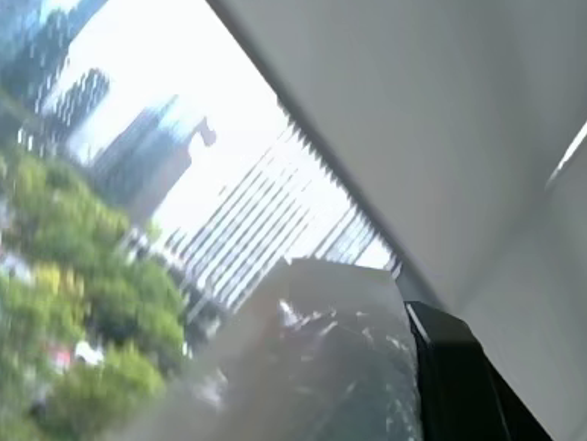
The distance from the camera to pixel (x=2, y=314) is 0.912 m.
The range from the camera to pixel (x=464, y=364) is 0.074 m.
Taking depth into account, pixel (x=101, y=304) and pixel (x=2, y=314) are 0.142 m apart.
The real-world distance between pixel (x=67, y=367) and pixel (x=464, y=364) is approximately 0.997 m.
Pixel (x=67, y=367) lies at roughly 0.969 m from the camera.
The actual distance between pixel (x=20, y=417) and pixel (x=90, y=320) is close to 0.183 m.
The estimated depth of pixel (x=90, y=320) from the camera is 0.978 m.
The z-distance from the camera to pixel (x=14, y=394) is 0.933 m.
